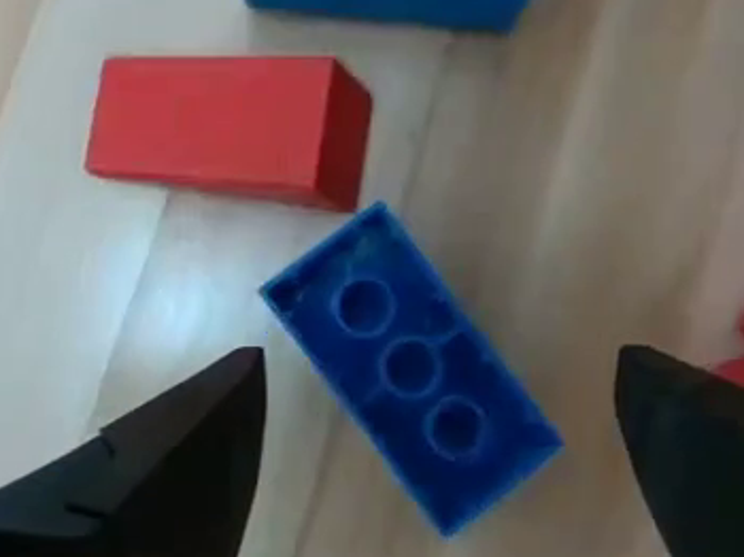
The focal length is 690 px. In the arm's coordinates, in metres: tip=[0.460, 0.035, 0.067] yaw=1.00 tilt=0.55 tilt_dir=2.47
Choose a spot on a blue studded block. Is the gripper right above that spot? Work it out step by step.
Blue studded block: pixel (409, 366)
Spot straight below the gripper: (414, 385)
Error right in the picture ≈ -0.001 m
Error up in the picture ≈ 0.004 m
Picture right, in the arm's axes = (cos(yaw), sin(yaw)) = (cos(1.00), sin(1.00)) = (0.540, 0.841)
Picture up, in the arm's axes = (-sin(yaw), cos(yaw)) = (-0.841, 0.540)
Move = error right · picture right + error up · picture up = -0.001 · (0.540, 0.841) + 0.004 · (-0.841, 0.540) = (-0.004, 0.001) m
Target = tip + move = (0.460, 0.035) + (-0.004, 0.001) = (0.456, 0.036) m
Length of the move = √((-0.004)² + 0.001²) = 0.004 m
Lined up (within 0.02 m)? 0.004 < 0.02, so yes
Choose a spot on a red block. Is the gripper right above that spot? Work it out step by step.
Red block: pixel (228, 130)
Spot straight below the gripper: (414, 385)
Error right in the picture ≈ -0.040 m
Error up in the picture ≈ 0.054 m
Picture right, in the arm's axes = (cos(yaw), sin(yaw)) = (cos(1.00), sin(1.00)) = (0.540, 0.841)
Picture up, in the arm's axes = (-sin(yaw), cos(yaw)) = (-0.841, 0.540)
Move = error right · picture right + error up · picture up = -0.040 · (0.540, 0.841) + 0.054 · (-0.841, 0.540) = (-0.067, -0.004) m
Target = tip + move = (0.460, 0.035) + (-0.067, -0.004) = (0.393, 0.031) m
Length of the move = √((-0.067)² + (-0.004)²) = 0.067 m
Lined up (within 0.02 m)? 0.067 ≥ 0.02, so no
